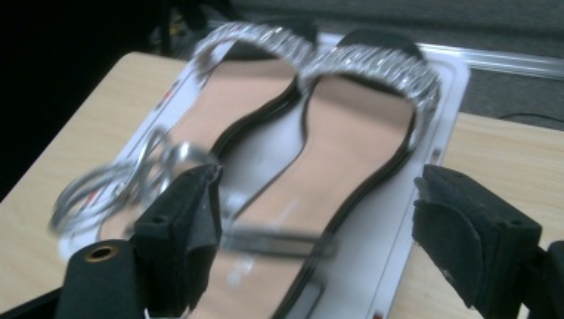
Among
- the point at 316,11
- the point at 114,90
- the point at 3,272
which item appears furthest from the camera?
the point at 316,11

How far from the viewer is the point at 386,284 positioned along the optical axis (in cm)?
18.4

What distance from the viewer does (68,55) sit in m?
0.901

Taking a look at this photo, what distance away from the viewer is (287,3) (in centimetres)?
146.9

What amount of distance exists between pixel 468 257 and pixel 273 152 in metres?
0.175

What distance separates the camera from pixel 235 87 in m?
0.262

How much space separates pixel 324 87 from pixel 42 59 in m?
0.920

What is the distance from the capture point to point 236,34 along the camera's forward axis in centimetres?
26.9

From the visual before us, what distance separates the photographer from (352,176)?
18.6cm

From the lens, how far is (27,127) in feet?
2.770

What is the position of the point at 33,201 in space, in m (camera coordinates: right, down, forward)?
(-0.396, 0.067, 0.515)

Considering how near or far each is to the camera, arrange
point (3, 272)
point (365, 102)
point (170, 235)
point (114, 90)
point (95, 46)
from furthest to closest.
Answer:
1. point (95, 46)
2. point (114, 90)
3. point (3, 272)
4. point (365, 102)
5. point (170, 235)

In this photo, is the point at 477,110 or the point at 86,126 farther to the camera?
the point at 477,110

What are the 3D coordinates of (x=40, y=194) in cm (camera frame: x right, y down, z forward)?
(-38.7, 5.6, 51.9)

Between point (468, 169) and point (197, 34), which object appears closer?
point (468, 169)

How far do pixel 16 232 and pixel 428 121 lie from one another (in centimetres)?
59.3

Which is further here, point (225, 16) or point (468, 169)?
point (225, 16)

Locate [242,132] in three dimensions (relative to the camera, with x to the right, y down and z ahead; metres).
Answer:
(-0.030, -0.021, 0.251)

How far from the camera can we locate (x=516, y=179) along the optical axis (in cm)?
33.6

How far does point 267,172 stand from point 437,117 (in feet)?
0.402

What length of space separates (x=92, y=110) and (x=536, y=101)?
1198 millimetres

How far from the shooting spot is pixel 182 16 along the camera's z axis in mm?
1378

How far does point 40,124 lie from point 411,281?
97.8 cm
